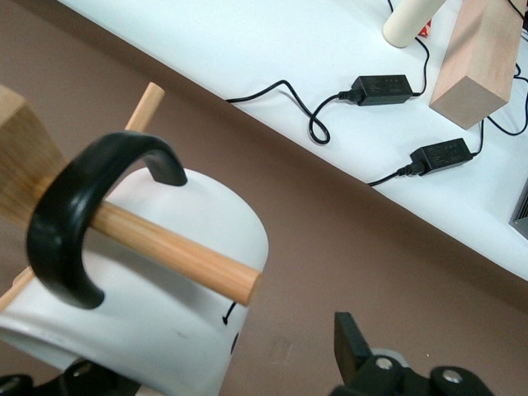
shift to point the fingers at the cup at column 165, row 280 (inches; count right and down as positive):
(-1.0, -1.5)
